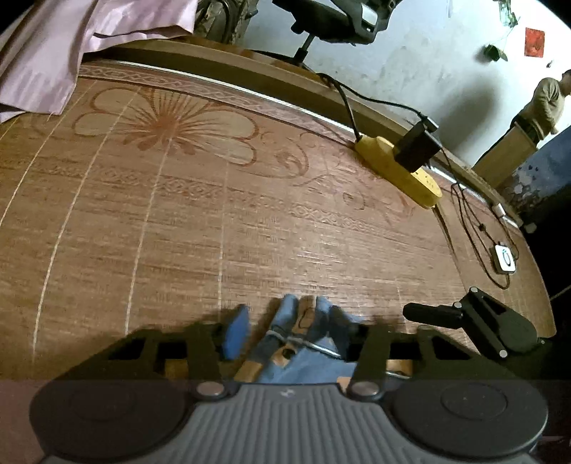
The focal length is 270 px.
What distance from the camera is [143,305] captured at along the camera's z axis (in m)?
0.131

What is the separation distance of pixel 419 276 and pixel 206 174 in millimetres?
238

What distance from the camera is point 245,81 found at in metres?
0.298

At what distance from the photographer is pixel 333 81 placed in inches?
13.03

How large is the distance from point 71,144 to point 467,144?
2.568 m

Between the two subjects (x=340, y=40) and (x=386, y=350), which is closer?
(x=386, y=350)

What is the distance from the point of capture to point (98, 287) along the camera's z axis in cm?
12.2

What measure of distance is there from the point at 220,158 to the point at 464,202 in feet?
1.596

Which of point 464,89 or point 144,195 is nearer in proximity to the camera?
point 144,195

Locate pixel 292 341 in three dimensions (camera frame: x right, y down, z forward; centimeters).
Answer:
(0.3, 5.9, 15.4)

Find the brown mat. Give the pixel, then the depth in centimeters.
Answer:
(214, 214), 18.4 centimeters

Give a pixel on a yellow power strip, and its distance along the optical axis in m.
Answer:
(400, 168), 0.336 m

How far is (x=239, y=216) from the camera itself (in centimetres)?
19.4

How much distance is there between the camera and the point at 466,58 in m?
1.208

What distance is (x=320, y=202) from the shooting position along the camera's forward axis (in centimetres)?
24.5

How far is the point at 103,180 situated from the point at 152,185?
40 mm

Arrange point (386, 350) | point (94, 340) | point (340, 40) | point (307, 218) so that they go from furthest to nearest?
point (340, 40), point (307, 218), point (94, 340), point (386, 350)

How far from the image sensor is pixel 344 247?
0.229 m

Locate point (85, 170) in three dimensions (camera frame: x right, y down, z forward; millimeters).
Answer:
(-151, -56, 150)
